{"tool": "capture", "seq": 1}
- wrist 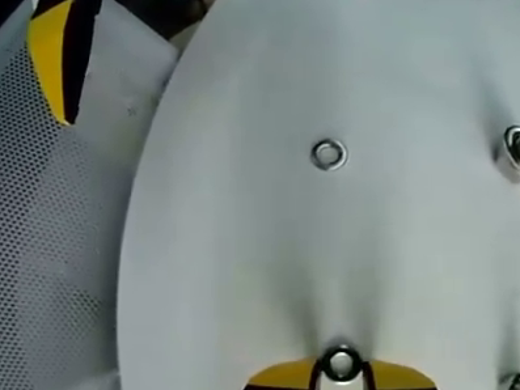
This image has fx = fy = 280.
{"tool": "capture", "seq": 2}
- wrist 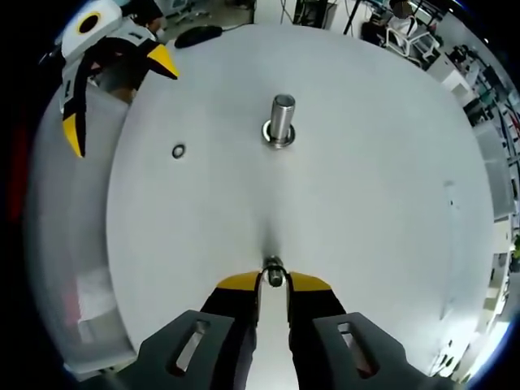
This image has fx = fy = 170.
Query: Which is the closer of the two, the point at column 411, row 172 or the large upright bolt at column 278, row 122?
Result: the large upright bolt at column 278, row 122
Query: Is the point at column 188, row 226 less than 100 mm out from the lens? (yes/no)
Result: no
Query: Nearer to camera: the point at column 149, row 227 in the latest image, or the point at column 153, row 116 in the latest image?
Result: the point at column 149, row 227 in the latest image
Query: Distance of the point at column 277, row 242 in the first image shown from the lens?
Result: about 137 mm
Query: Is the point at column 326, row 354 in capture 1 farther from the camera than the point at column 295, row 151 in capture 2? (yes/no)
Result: no
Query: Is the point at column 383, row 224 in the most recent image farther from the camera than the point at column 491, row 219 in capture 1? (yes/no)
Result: yes
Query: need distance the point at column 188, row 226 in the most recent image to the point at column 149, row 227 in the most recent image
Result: about 54 mm
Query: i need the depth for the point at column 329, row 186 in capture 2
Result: about 183 mm
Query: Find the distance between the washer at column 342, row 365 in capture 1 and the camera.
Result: about 105 mm
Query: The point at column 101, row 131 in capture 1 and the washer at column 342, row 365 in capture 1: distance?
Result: about 216 mm
